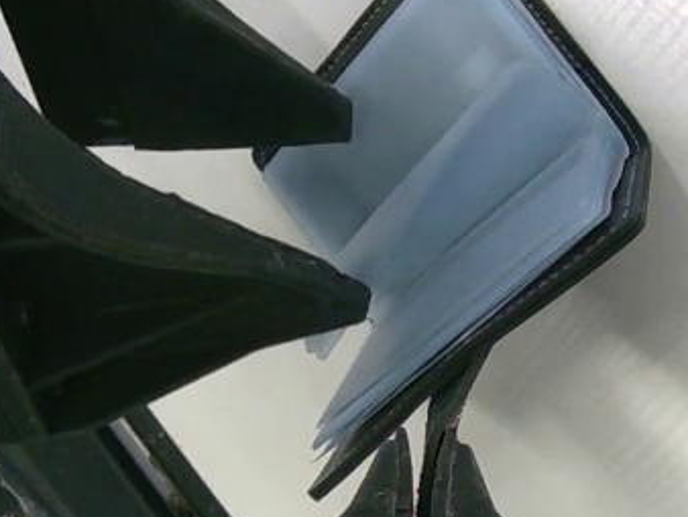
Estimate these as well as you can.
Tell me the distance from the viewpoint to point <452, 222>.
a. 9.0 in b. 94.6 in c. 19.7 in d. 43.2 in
a
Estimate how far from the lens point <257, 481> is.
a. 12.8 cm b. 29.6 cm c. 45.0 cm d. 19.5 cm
b
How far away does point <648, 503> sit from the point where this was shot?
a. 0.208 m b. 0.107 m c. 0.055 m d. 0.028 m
a
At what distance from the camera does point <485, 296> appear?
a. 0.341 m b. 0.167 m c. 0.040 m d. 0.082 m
b
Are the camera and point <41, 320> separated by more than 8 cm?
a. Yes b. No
a
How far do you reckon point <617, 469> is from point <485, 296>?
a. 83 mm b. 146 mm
a
